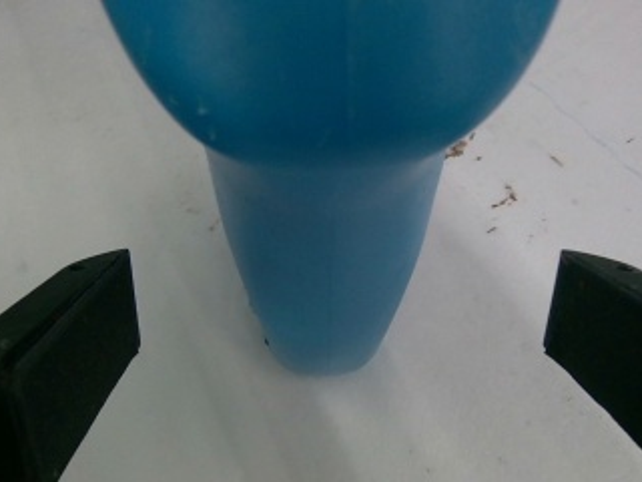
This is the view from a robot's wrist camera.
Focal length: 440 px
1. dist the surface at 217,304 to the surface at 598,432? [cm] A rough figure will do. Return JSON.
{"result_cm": 15}
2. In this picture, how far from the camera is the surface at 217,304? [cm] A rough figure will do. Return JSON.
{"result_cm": 18}
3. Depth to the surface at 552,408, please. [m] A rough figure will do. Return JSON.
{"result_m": 0.16}
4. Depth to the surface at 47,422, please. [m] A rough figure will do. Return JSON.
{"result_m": 0.06}
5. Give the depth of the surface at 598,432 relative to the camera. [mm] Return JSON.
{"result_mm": 158}
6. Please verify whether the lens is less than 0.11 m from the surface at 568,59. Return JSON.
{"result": false}
